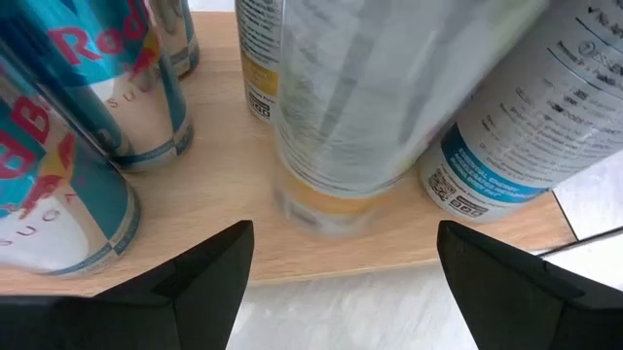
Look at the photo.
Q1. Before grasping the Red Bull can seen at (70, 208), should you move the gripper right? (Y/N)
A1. N.

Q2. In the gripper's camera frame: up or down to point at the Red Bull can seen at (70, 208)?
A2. up

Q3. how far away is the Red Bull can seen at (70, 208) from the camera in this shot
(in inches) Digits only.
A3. 4.1

